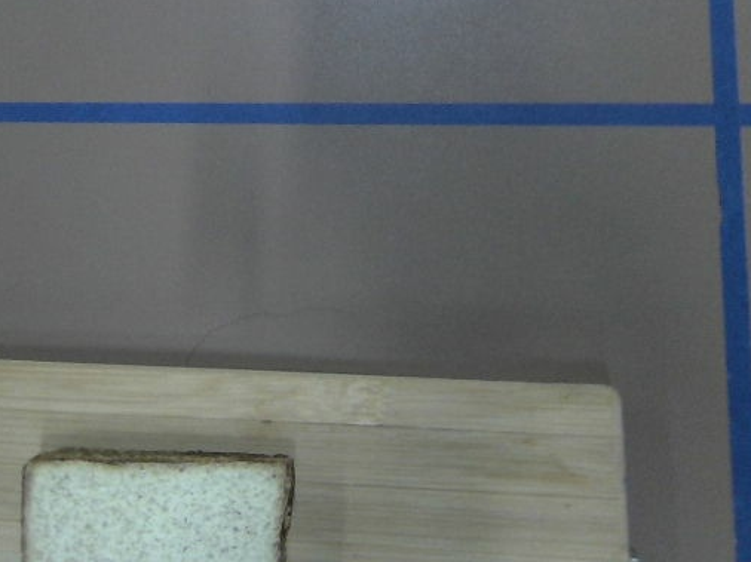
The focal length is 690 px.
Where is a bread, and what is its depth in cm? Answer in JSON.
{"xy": [97, 506], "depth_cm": 27.2}
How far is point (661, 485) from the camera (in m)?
0.274
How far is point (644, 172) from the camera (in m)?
0.294
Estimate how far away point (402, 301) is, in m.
0.300
